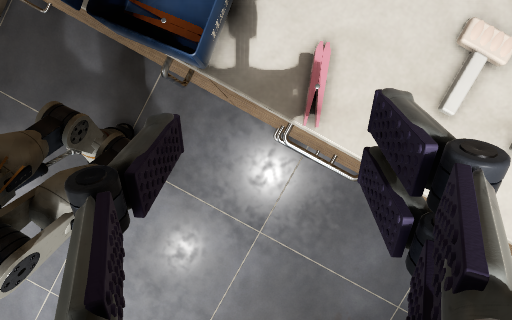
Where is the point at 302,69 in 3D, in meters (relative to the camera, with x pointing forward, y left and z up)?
(0.354, -0.051, 0.100)

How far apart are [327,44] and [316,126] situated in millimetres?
87

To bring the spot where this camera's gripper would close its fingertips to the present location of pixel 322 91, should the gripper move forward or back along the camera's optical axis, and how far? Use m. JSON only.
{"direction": "forward", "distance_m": 0.213}

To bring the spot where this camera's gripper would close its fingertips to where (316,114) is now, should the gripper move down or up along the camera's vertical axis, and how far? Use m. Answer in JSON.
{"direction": "up", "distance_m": 0.045}

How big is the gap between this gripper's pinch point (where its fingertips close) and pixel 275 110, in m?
0.23

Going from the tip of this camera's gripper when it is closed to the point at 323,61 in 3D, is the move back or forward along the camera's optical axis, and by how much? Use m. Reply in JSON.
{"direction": "forward", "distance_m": 0.211}

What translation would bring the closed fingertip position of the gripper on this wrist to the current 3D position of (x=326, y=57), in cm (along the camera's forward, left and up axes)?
(21.0, -6.8, 10.4)

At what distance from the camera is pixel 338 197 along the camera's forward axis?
1209 mm

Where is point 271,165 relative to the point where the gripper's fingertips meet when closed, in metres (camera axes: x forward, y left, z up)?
(1.075, -0.052, -0.025)

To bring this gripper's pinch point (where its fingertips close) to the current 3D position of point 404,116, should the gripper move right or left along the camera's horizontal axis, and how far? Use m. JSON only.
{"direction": "right", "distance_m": 0.042}

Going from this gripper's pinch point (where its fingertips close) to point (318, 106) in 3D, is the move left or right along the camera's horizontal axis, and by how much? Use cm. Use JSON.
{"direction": "right", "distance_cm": 6.0}

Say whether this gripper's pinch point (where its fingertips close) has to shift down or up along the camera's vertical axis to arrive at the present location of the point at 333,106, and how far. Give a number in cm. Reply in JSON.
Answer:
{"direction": "up", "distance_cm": 5.5}

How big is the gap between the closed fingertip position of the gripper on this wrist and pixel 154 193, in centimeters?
4.8

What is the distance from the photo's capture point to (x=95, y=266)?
6.8 cm

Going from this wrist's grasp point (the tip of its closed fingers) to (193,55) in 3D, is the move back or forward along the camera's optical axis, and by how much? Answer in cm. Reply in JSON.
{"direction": "forward", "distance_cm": 16.6}

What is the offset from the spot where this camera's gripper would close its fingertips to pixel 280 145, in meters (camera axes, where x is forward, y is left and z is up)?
(1.069, -0.085, 0.050)

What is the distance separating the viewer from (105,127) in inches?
47.59

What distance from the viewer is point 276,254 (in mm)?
1231
